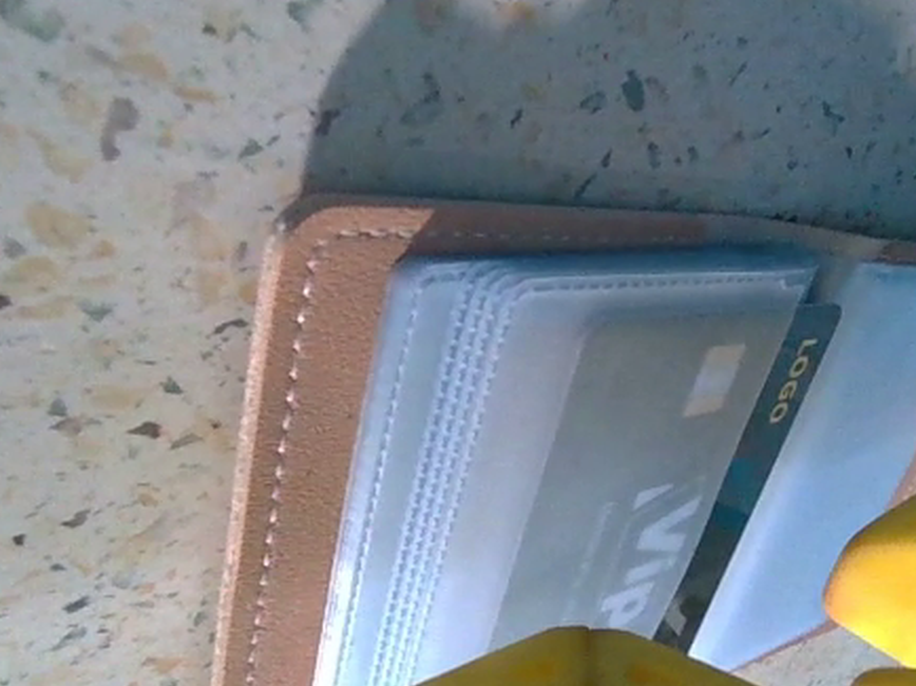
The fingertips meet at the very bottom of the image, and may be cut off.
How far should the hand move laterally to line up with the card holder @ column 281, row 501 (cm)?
left 3.2 cm
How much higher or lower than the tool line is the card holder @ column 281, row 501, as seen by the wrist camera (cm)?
up 2.1 cm
